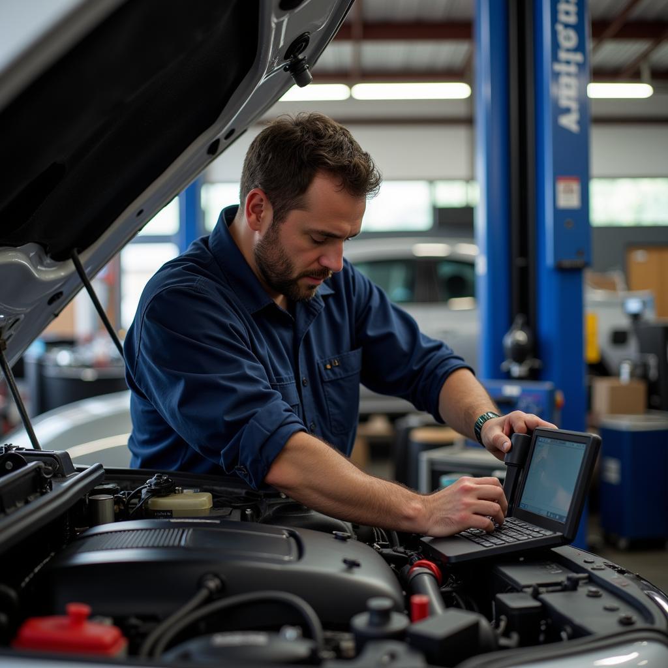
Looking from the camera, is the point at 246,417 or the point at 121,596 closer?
the point at 121,596

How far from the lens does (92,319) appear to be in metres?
10.4

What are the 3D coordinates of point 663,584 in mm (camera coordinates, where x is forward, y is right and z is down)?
(3178, 1432, 1091)

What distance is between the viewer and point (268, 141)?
1.54 m

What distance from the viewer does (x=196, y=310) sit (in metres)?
1.37

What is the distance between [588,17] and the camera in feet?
10.3

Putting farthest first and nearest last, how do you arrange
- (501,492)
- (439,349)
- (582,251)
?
1. (582,251)
2. (439,349)
3. (501,492)

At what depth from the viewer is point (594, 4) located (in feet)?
27.5

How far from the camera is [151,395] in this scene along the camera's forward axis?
55.8 inches

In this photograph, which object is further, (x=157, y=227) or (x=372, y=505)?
(x=157, y=227)

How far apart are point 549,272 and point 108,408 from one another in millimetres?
1968

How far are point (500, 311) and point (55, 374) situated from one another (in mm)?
3155

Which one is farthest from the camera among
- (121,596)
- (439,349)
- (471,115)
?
(471,115)

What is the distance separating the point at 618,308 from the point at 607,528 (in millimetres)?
1729

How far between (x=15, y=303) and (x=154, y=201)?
0.34m

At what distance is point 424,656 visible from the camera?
750 mm

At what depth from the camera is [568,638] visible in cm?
88

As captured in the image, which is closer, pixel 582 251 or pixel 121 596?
pixel 121 596

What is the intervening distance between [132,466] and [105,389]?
3.45 meters

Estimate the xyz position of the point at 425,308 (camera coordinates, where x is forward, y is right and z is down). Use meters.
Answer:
(5.88, 0.74, -0.21)

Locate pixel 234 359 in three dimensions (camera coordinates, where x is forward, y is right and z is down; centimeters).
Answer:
(131, -18, 5)

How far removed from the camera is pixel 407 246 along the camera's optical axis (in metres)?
5.96

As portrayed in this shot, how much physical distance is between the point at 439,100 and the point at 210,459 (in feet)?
35.8
